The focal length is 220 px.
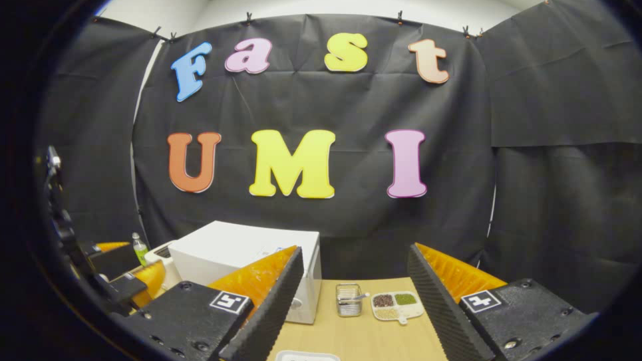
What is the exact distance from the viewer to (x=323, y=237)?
0.876 m

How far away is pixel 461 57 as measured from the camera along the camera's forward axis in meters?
0.707

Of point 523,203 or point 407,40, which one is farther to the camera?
point 407,40

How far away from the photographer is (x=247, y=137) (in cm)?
87.2

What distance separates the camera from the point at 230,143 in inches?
33.83

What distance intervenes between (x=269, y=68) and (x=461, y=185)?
1.048 m

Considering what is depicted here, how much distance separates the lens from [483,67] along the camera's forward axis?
2.268 ft

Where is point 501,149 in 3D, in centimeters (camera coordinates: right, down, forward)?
(78.1, -14.0, 67.1)

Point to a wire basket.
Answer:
(350, 298)

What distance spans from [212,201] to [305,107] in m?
0.610

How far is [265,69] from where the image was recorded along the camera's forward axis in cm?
83.8

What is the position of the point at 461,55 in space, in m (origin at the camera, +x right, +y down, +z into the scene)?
(0.676, -0.701, 0.707)

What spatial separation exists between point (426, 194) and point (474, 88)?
0.626 m

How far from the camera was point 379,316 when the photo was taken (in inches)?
19.92

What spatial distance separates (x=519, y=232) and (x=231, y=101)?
1.401 meters

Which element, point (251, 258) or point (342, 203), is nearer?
point (251, 258)

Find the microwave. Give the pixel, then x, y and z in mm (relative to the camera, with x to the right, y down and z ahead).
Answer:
(232, 250), at (-256, 226, 541)

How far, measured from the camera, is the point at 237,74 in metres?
0.833
